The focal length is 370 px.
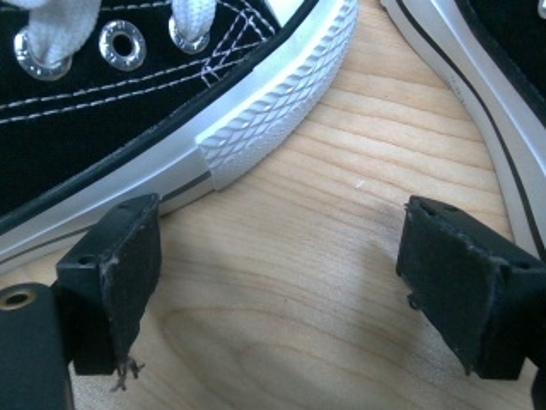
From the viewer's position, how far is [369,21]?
0.537ft

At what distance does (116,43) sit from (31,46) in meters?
0.021

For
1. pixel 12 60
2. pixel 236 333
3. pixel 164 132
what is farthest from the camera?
pixel 236 333

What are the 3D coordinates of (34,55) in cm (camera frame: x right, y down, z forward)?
(-5.8, -3.6, 8.5)

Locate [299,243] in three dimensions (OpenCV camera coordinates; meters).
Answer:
(0.009, 0.014, 0.138)

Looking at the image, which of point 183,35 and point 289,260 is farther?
point 289,260

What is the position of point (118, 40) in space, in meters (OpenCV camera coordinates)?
(-0.041, -0.044, 0.096)

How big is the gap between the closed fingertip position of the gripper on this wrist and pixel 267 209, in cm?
2.9

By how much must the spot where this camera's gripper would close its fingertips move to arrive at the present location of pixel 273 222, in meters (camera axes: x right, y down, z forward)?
(0.000, -0.002, 0.027)

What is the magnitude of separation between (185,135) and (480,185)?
0.355 ft

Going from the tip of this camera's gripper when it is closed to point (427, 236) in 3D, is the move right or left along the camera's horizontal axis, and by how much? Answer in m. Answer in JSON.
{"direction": "right", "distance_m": 0.037}

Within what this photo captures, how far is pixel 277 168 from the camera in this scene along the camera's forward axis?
14.5 centimetres

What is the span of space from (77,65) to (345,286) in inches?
4.27

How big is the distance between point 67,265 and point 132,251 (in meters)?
0.015

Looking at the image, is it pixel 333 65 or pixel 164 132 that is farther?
pixel 333 65

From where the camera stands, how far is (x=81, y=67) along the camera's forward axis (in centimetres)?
9.3

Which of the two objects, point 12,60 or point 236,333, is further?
point 236,333

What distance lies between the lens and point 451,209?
0.094 meters

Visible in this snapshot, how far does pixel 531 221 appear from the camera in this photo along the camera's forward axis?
130 millimetres

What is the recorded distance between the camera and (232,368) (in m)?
0.129

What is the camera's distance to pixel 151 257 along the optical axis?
0.086 meters

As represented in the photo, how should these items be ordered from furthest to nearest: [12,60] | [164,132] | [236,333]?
[236,333] → [164,132] → [12,60]

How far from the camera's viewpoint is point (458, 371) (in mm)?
126

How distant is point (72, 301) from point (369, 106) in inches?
5.01

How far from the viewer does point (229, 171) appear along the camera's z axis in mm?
133

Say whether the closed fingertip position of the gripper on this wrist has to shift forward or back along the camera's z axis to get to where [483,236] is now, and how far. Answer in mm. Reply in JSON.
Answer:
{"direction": "back", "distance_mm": 34}
